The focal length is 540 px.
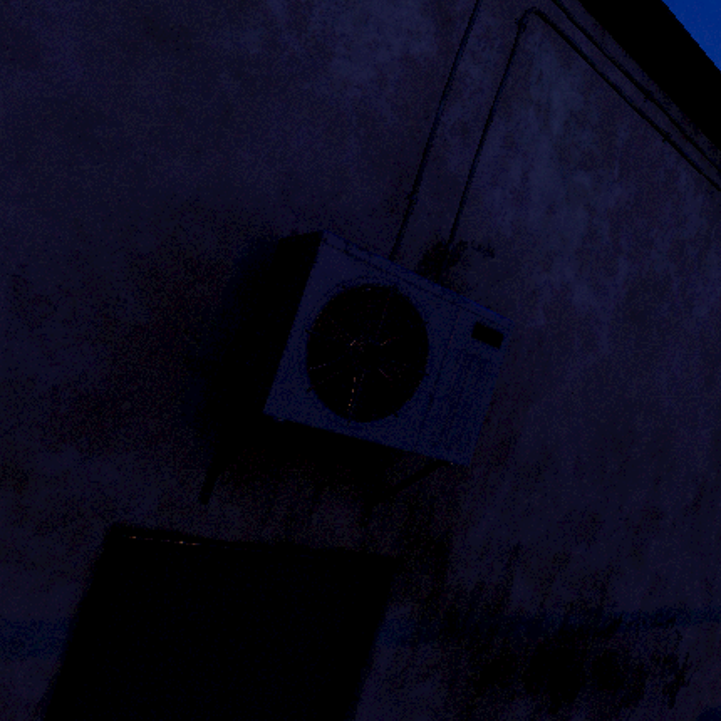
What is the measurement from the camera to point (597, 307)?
2668 millimetres

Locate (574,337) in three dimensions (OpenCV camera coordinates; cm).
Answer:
(108, -11, 261)

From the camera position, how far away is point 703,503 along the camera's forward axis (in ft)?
11.1

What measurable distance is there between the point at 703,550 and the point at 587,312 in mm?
2086

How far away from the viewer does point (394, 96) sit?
2006 millimetres

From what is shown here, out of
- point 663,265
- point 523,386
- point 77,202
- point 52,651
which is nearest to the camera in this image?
point 77,202

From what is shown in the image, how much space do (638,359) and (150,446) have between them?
8.17 feet

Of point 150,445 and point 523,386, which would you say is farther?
point 523,386

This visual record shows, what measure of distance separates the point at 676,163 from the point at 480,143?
55.1 inches

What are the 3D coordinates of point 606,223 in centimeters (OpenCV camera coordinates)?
(124, -69, 262)

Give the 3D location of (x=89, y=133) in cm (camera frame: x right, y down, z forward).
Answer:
(-76, -64, 159)

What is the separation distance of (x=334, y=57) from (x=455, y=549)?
205cm

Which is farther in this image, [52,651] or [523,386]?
[523,386]

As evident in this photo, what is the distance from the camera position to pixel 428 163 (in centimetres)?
211

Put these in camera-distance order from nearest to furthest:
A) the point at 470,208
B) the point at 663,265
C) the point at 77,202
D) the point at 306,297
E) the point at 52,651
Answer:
the point at 306,297 → the point at 77,202 → the point at 52,651 → the point at 470,208 → the point at 663,265

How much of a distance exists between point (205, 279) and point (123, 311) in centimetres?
26

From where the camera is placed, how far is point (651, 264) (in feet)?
9.28

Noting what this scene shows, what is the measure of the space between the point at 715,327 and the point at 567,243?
144 cm

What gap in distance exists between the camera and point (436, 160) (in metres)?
2.12

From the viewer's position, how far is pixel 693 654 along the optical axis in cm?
356

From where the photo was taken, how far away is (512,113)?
2.27m

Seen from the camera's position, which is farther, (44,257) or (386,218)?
(386,218)

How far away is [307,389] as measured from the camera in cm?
153
